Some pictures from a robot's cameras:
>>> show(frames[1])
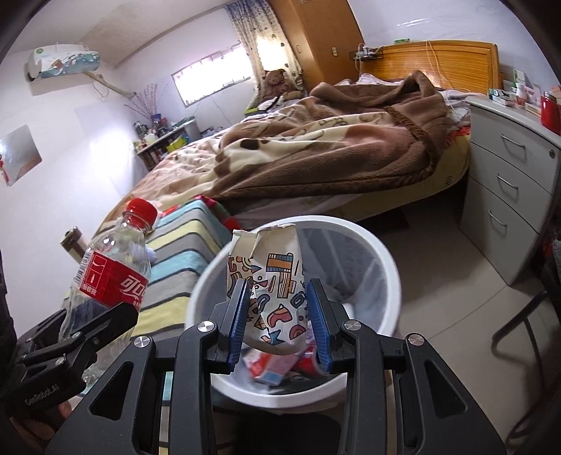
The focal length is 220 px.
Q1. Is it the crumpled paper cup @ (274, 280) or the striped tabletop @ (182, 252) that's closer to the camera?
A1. The crumpled paper cup

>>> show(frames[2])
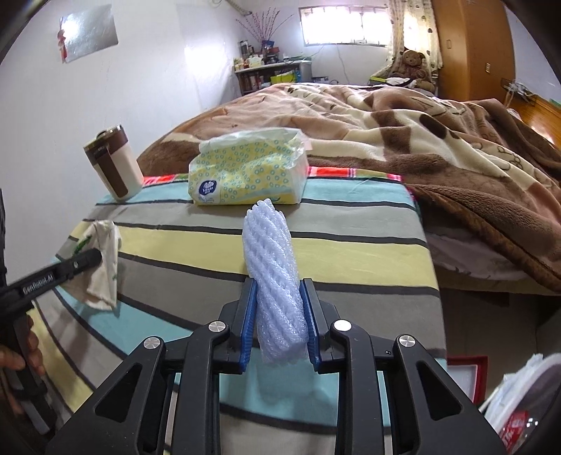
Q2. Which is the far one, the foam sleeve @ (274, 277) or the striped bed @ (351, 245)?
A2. The striped bed

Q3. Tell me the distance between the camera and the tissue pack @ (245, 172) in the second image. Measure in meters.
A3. 0.227 m

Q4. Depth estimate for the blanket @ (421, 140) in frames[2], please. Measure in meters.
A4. 0.366 m

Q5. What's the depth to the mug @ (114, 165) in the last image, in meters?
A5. 0.256 m

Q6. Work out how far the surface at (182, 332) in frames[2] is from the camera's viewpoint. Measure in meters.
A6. 0.143 m

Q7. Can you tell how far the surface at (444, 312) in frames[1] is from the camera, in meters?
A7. 0.512 m

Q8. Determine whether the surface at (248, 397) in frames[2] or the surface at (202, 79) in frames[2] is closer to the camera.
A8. The surface at (248, 397) in frames[2]

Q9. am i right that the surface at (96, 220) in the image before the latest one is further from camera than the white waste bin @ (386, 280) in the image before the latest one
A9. Yes

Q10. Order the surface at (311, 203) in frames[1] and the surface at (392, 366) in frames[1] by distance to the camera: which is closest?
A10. The surface at (392, 366) in frames[1]

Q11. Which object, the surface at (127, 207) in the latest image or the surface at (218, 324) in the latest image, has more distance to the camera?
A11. The surface at (127, 207) in the latest image

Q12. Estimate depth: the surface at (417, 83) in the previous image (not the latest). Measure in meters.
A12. 0.535 m

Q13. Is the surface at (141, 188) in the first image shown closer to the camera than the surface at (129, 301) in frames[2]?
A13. No

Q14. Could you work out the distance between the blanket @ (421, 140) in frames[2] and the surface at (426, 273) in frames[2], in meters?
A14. 0.382 m

